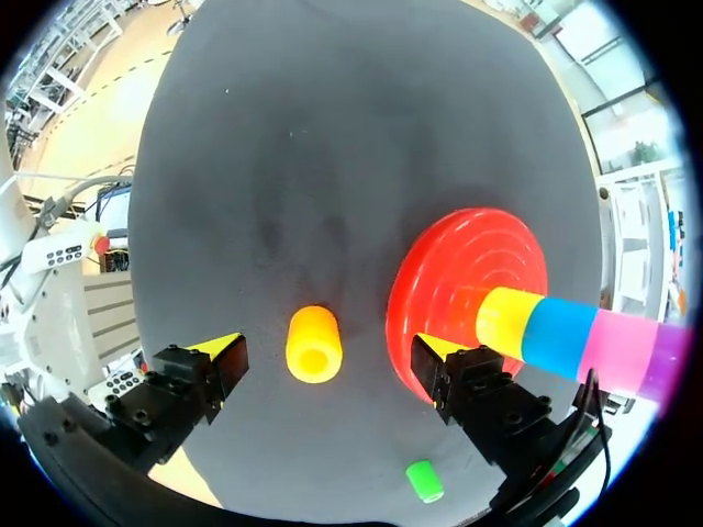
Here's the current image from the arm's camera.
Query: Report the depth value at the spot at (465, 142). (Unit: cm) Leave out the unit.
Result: 16.5
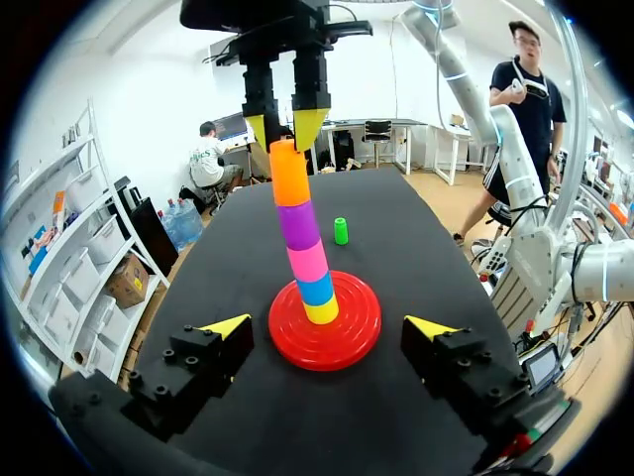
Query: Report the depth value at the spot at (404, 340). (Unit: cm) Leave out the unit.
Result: 9.8
